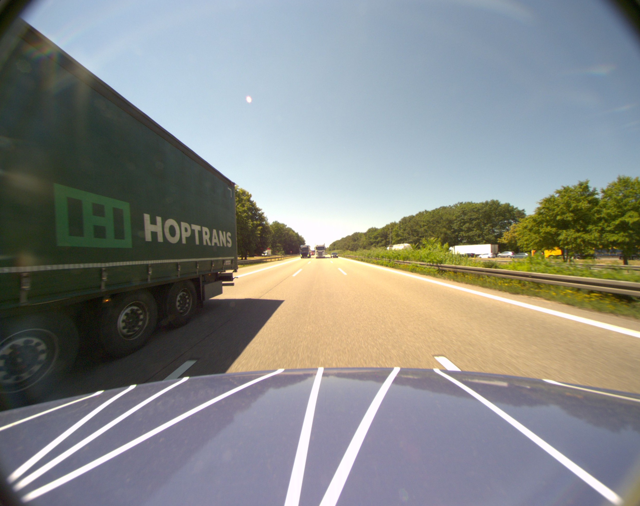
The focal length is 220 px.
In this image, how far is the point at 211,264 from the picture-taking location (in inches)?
238

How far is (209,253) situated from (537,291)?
398 inches

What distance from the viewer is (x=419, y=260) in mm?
15568

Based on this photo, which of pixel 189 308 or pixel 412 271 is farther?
pixel 412 271

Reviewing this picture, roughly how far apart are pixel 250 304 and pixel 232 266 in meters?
1.38

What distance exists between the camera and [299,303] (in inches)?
290

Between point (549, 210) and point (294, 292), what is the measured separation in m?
37.0

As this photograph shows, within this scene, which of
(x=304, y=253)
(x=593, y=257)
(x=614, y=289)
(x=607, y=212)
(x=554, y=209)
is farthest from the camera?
(x=304, y=253)

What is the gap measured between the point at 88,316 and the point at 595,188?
1755 inches

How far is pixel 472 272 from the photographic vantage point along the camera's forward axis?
10.0 m

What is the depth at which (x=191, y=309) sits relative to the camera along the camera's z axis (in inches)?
206

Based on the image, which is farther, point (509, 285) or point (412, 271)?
point (412, 271)

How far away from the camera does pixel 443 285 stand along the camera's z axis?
401 inches

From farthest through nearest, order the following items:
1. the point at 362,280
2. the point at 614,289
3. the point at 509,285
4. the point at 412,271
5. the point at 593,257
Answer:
the point at 593,257 → the point at 412,271 → the point at 362,280 → the point at 509,285 → the point at 614,289

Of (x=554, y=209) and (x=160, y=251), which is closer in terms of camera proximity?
(x=160, y=251)

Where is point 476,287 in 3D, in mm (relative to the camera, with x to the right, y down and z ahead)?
(6421, 1313, 9291)

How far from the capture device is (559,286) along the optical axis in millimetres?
6361

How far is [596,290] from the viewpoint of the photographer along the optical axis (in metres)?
5.50

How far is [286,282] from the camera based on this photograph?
42.0 feet

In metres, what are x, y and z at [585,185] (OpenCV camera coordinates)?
(32.51, -8.65, 27.70)

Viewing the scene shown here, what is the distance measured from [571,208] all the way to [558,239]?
4715 mm

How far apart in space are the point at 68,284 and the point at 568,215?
41764 mm

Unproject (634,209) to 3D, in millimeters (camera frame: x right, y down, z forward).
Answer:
(34593, -5076, 24788)
